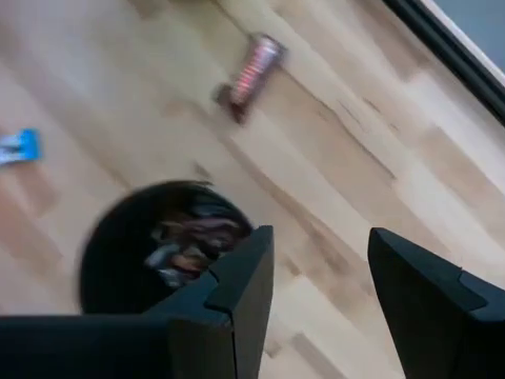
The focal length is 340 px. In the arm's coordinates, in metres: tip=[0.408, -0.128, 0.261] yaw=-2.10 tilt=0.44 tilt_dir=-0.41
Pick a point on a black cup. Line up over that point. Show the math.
Black cup: at (165, 250)
Going straight down, the gripper lands at: (323, 223)
Gap right in the image: about -0.159 m
Gap up in the image: about -0.027 m
Image right, in the arm's axes = (cos(yaw), sin(yaw)) = (cos(-2.10), sin(-2.10)) = (-0.505, -0.863)
Image up, in the arm's axes = (-sin(yaw), cos(yaw)) = (0.863, -0.505)
Move = gap right * image right + gap up * image up = -0.159 * (-0.505, -0.863) + (-0.027) * (0.863, -0.505) = (0.057, 0.151) m
New position = tip + move = (0.408, -0.128) + (0.057, 0.151) = (0.465, 0.023) m
Distance to move = sqrt(0.057^2 + 0.151^2) = 0.161 m
Already lined up (within 0.02 m)? 0.161 >= 0.02, so no
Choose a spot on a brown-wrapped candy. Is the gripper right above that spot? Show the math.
Brown-wrapped candy: at (250, 65)
Going straight down, the gripper lands at: (323, 223)
Gap right in the image: about -0.075 m
Gap up in the image: about 0.162 m
Image right, in the arm's axes = (cos(yaw), sin(yaw)) = (cos(-2.10), sin(-2.10)) = (-0.505, -0.863)
Image up, in the arm's axes = (-sin(yaw), cos(yaw)) = (0.863, -0.505)
Move = gap right * image right + gap up * image up = -0.075 * (-0.505, -0.863) + 0.162 * (0.863, -0.505) = (0.178, -0.017) m
New position = tip + move = (0.408, -0.128) + (0.178, -0.017) = (0.586, -0.145) m
Distance to move = sqrt(0.178^2 + (-0.017)^2) = 0.179 m
Lined up (within 0.02 m)? 0.179 >= 0.02, so no
